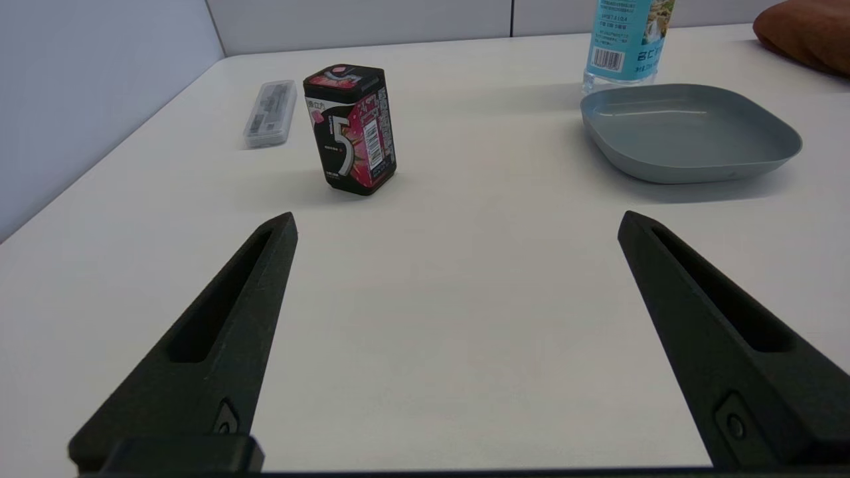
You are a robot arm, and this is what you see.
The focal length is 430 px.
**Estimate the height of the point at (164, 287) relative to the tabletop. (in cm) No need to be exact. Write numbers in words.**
zero centimetres

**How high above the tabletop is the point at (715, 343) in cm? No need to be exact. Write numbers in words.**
eleven centimetres

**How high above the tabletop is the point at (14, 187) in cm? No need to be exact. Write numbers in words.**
two centimetres

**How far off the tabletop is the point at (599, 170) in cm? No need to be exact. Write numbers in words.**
zero centimetres

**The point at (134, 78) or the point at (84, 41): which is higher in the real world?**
the point at (84, 41)

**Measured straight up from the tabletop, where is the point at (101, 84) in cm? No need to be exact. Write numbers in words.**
five centimetres

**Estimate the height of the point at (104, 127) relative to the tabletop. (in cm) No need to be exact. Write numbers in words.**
two centimetres

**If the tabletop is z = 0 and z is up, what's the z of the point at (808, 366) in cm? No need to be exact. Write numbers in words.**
eleven centimetres

